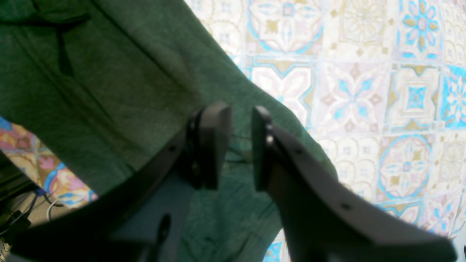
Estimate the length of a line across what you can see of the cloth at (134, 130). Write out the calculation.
Actual size ≈ 17.9 cm
Edges: (89, 186), (211, 36)
Size in pixels = √((211 − 89)² + (186 − 36)²) = 193 px
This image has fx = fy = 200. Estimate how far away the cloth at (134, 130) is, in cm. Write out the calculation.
Distance from the camera = focal length × actual size / size in pixels = 200 × 17.9 / 193 = 18.5 cm
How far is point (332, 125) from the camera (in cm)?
22.9
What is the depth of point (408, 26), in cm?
23.3
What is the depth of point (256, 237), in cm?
20.8
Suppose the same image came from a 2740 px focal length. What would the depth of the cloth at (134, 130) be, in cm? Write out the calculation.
Distance from the camera = focal length × actual size / size in pixels = 2740 × 17.9 / 193 = 254.1 cm
